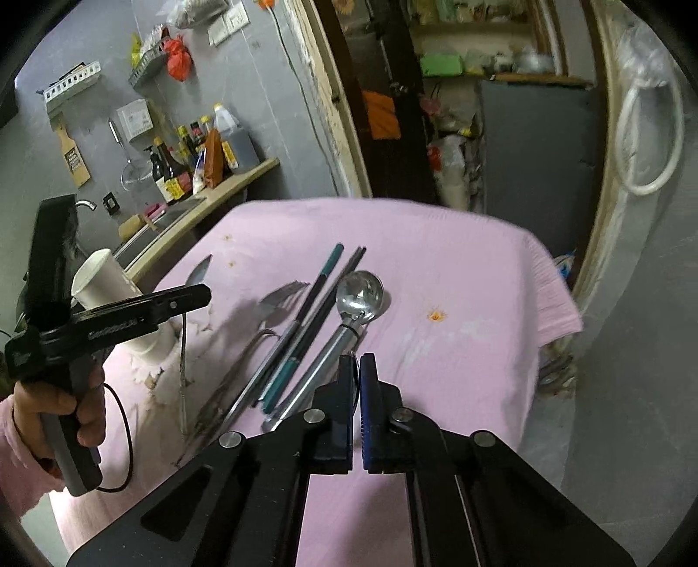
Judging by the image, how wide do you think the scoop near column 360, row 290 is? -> About 1.5 inches.
